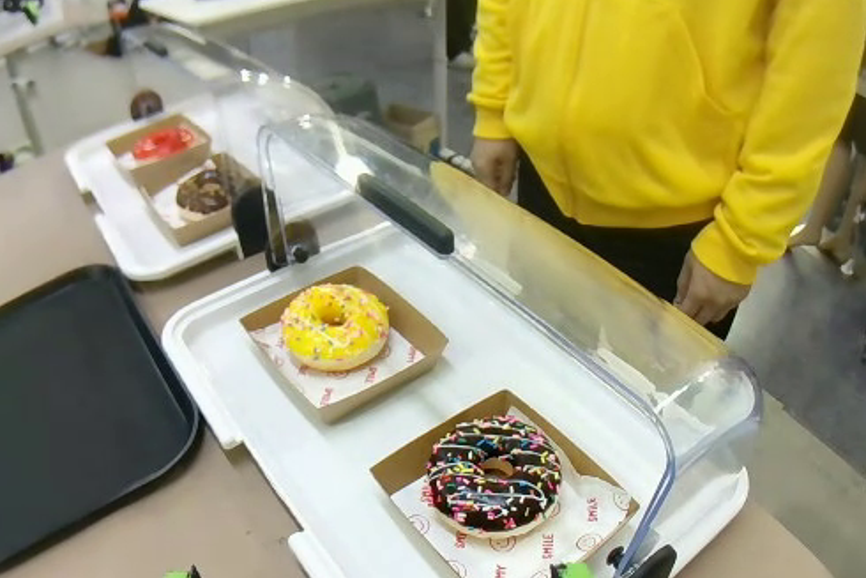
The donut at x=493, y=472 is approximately 0.092 meters in width.
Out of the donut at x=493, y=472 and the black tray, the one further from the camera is the black tray.
